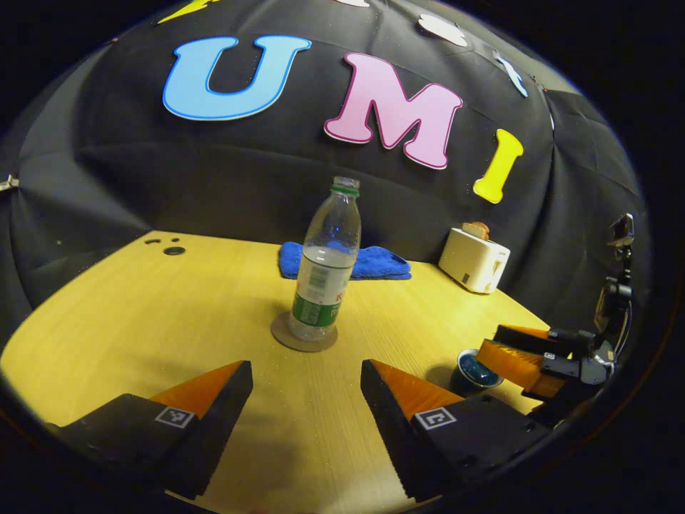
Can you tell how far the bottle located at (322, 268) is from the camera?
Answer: 25.0 cm
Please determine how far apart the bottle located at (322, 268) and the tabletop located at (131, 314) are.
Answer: 32.6 cm
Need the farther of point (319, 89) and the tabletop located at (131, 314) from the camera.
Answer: Point (319, 89)
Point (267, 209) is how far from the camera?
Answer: 55.8 cm
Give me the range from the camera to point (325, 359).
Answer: 29.1 cm
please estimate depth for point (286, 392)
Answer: 22.1 cm
